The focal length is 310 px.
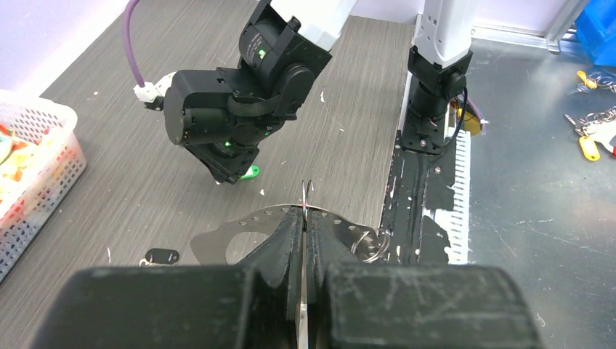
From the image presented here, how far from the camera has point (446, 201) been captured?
492 millimetres

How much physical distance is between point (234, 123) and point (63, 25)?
2.101 ft

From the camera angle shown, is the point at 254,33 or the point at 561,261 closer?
the point at 254,33

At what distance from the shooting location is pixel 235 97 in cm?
29.6

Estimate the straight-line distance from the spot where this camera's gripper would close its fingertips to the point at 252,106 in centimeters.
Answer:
18.6

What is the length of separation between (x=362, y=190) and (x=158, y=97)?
32.0cm

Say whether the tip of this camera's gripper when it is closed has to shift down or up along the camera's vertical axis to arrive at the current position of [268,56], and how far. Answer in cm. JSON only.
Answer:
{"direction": "up", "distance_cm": 13.0}

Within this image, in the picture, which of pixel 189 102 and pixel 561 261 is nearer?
pixel 189 102

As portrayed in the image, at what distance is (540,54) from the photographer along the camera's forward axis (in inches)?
26.53

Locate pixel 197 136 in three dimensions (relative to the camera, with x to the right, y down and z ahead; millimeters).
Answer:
(-107, -39, 305)

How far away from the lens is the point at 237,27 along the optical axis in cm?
73.5

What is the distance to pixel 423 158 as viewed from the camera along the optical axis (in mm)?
535

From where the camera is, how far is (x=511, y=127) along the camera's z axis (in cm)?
56.9

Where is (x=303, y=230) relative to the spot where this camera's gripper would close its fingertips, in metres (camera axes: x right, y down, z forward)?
(0.001, 0.002, -0.036)

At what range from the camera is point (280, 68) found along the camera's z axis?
294mm

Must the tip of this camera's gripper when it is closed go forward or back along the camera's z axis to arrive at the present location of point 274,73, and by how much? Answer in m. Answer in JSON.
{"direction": "forward", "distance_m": 0.146}

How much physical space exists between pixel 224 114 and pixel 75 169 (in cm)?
35.6

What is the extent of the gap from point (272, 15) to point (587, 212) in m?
0.541

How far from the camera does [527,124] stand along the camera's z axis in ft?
1.876

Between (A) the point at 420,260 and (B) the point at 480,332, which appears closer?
(B) the point at 480,332

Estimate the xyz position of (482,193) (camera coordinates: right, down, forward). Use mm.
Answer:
(280, 26, 500)

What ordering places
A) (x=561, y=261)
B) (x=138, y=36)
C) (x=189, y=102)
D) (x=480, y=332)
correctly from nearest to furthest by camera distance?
(x=480, y=332) < (x=189, y=102) < (x=561, y=261) < (x=138, y=36)

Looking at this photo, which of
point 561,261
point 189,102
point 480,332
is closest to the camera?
point 480,332

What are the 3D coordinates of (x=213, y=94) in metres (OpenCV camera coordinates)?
(-0.087, -0.076, 0.289)

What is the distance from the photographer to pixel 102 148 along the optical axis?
21.93 inches

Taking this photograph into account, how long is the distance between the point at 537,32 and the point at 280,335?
2.957 feet

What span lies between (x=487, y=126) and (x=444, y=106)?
0.101 m
